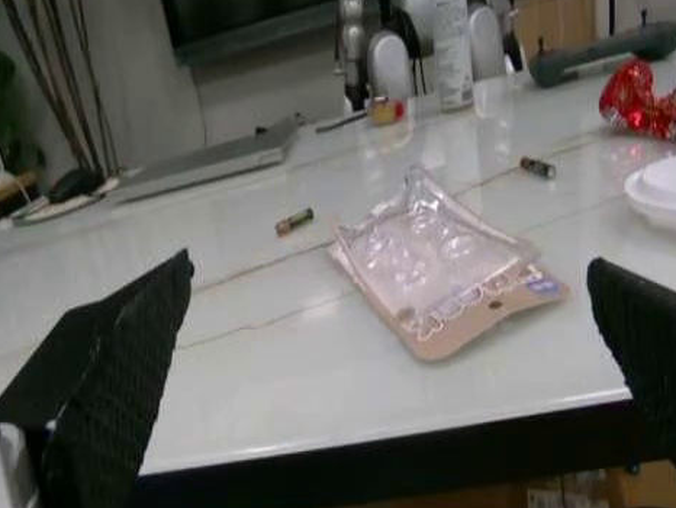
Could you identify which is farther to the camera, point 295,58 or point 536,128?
point 295,58

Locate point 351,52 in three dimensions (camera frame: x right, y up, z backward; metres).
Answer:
(0.032, 0.356, -1.111)

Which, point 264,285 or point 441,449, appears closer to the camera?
point 441,449

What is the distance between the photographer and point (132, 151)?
2.670 meters

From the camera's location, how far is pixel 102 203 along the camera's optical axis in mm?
831

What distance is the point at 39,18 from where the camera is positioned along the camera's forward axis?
2.247 meters

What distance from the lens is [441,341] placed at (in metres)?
0.281

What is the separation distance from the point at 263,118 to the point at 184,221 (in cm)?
202.1

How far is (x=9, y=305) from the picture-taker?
20.50 inches

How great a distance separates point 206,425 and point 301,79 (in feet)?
7.764

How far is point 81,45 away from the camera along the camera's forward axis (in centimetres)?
230.7

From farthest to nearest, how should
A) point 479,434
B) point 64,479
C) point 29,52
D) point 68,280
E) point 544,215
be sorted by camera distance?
1. point 29,52
2. point 68,280
3. point 544,215
4. point 479,434
5. point 64,479

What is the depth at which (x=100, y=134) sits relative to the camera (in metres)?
2.584

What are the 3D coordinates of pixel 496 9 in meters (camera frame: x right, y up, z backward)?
(0.369, 0.425, -1.087)

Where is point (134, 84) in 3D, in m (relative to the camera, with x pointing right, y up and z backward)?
(-1.123, 0.696, -2.573)

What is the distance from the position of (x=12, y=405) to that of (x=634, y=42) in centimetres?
85.8

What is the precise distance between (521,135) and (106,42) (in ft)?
8.368

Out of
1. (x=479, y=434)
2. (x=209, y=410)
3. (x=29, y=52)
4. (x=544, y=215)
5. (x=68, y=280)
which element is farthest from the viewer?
(x=29, y=52)

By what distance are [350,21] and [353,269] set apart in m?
0.826

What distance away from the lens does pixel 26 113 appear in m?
2.667

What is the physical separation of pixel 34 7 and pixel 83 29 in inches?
8.46

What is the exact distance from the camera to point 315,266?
41.6cm

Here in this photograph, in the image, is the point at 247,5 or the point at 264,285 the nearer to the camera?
the point at 264,285
